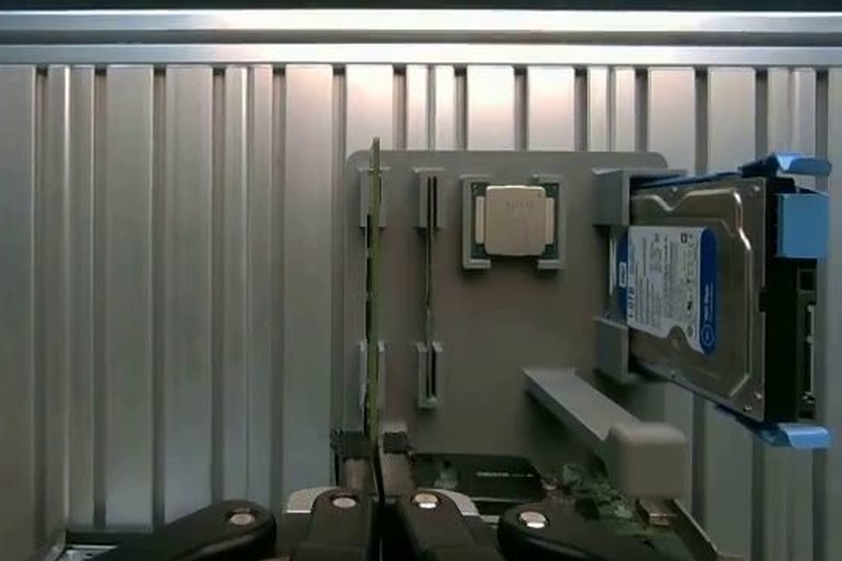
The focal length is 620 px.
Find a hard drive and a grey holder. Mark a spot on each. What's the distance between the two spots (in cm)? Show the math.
Hard drive: pixel (719, 252), depth ≈ 27.4 cm
Grey holder: pixel (645, 455), depth ≈ 25.8 cm
Difference in the image plane ≈ 9.5 cm
Depth difference = 27.4 - 25.8 = 1.6 cm
Straight-line distance = √(difference in the image plane² + depth difference²) = √(9.5² + 1.6²) = 9.6 cm
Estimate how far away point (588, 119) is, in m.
0.405
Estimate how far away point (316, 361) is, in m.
0.404
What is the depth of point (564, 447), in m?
0.394
